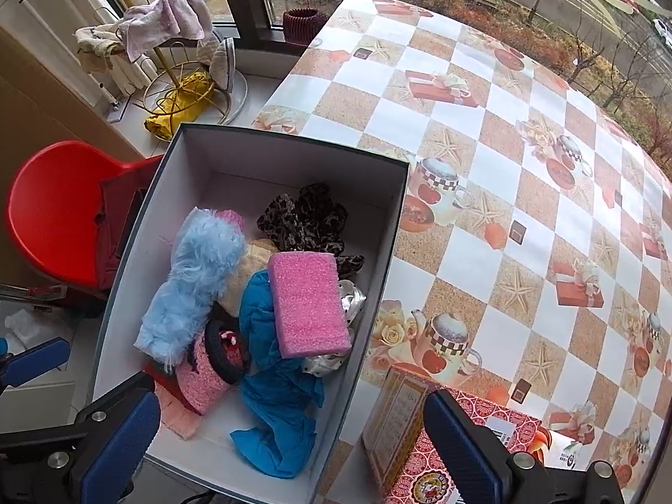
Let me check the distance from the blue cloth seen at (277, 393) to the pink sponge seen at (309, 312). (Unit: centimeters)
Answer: 10.9 centimeters
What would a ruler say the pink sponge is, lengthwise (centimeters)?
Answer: 6.9 centimeters
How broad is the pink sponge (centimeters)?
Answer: 4.4 centimeters
